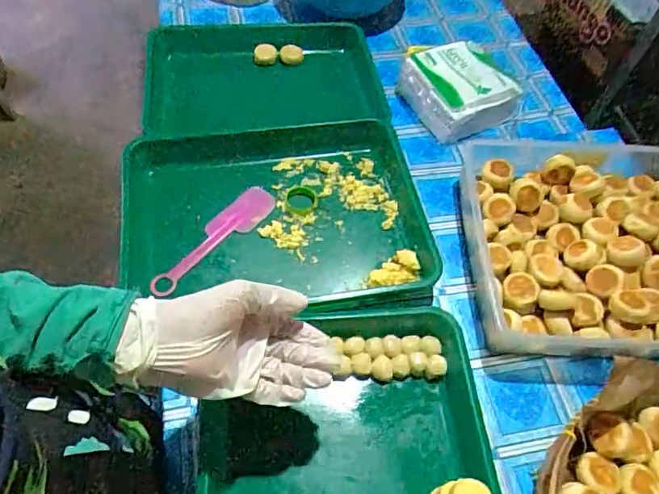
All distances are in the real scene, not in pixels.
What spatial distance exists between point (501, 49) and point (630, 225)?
1.535 feet

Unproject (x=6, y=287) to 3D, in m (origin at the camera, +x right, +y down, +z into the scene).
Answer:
(-0.220, 0.028, 0.345)

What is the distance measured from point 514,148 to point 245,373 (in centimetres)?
45.8

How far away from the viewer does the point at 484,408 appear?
1.750 feet

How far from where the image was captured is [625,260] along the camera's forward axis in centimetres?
58.8

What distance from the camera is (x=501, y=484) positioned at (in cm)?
50.2

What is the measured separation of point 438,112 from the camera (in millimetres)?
758

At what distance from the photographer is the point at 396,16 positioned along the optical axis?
1.012 meters

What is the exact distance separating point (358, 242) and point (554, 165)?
10.77 inches

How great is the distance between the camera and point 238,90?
0.893 meters

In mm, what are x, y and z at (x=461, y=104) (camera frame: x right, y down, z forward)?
(194, -210, 745)

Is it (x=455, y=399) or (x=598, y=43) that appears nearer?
(x=455, y=399)

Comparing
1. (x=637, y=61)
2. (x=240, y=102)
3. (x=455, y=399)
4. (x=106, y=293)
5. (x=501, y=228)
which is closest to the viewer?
(x=106, y=293)

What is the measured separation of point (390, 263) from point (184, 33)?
0.516 metres

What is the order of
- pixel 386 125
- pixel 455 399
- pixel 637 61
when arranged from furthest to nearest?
pixel 637 61 → pixel 386 125 → pixel 455 399

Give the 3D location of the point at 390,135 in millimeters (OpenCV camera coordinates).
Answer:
(82, -151, 684)

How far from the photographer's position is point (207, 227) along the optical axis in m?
0.627

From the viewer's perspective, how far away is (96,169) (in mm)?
1666

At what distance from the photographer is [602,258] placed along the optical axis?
60.0 centimetres

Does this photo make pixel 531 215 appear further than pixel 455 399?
Yes

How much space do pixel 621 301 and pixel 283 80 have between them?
2.136ft

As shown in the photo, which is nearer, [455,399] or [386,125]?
[455,399]

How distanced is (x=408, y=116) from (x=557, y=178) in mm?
241
